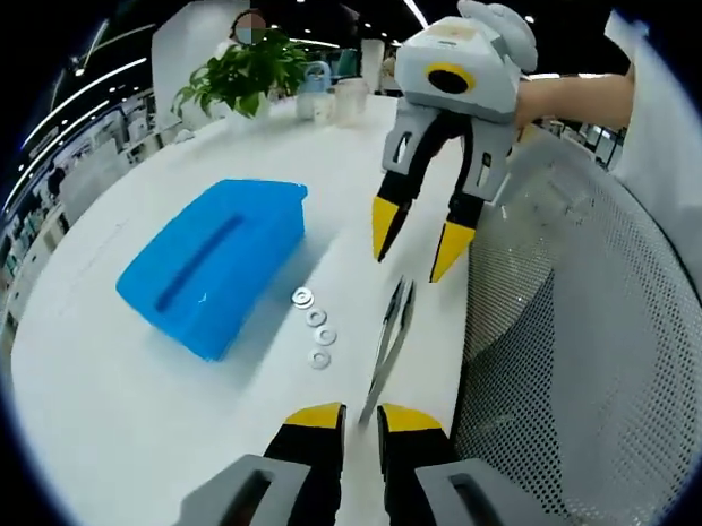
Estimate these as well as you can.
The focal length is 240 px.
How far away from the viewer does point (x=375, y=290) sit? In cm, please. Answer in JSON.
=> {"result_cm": 19.9}
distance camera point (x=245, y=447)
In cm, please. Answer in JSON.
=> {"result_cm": 10.9}
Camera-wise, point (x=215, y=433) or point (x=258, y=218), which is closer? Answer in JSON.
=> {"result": "point (x=215, y=433)"}
